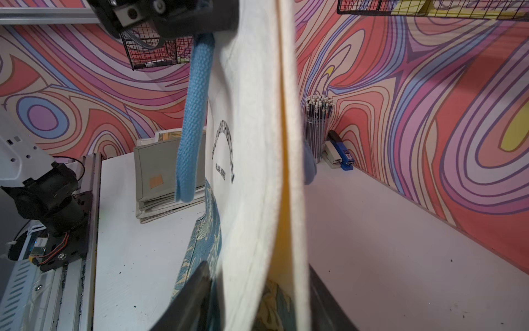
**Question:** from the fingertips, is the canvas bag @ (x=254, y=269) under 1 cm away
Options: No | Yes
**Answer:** No

